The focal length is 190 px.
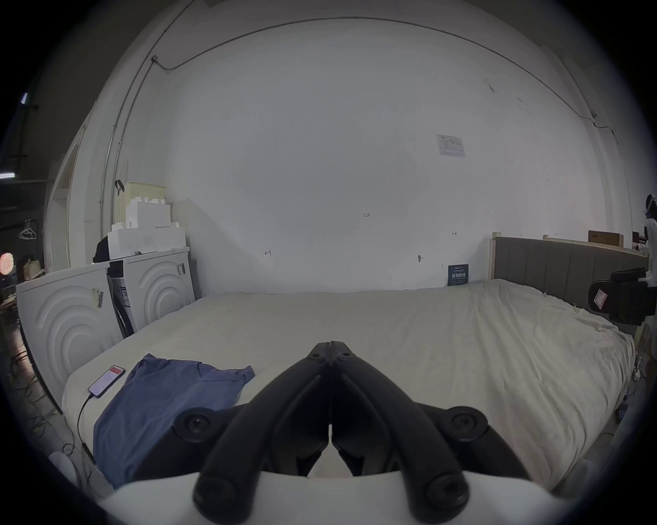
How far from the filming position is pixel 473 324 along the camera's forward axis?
56.3 cm

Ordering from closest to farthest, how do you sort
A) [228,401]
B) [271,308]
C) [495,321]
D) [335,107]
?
[228,401], [495,321], [271,308], [335,107]

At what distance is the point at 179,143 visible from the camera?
45.89 inches

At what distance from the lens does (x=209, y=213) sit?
123.8 cm

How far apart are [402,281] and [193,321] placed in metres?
1.215

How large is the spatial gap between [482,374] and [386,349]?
28.8cm

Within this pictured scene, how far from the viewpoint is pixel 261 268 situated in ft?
4.137

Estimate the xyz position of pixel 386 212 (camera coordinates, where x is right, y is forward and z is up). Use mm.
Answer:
(359, 1153, 314)

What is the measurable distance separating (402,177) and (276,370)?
4.010 feet

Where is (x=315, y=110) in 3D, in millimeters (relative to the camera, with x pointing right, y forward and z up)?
(-91, 1075, 1058)

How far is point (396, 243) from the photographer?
117.4 centimetres

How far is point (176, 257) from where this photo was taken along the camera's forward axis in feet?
3.391

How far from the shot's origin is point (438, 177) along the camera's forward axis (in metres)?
1.092

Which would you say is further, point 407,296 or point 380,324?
point 407,296

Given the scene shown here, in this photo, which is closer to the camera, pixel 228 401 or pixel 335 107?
pixel 228 401

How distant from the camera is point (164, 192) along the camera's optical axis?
107.2cm

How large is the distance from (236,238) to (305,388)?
135.2 centimetres

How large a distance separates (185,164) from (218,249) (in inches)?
32.10

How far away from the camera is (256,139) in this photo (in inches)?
44.71

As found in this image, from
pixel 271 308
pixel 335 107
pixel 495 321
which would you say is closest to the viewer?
pixel 495 321

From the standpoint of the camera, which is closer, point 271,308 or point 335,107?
point 271,308

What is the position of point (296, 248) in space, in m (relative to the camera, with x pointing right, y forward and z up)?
(-0.207, 1.225, 0.090)

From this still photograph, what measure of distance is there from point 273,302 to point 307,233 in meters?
0.474
